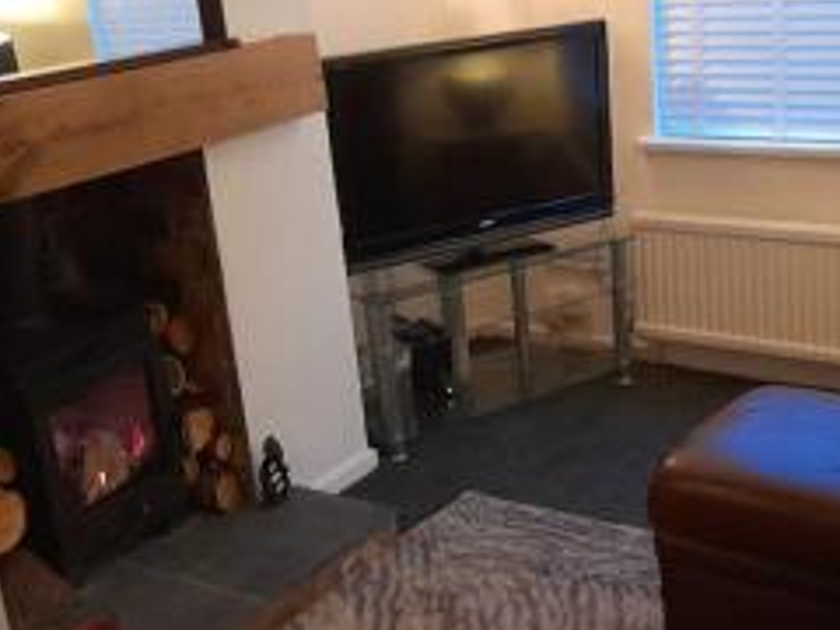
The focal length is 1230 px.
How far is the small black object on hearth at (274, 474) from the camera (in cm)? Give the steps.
Opposite edges: (270, 434), (276, 505)
True size: about 19.1 cm
Size in the image = sqrt((276 - 270)^2 + (505 - 434)^2) = 71 px
Distance from the camera = focal length * true size / size in the image = 1230 * 19.1 / 71 = 330.9 cm
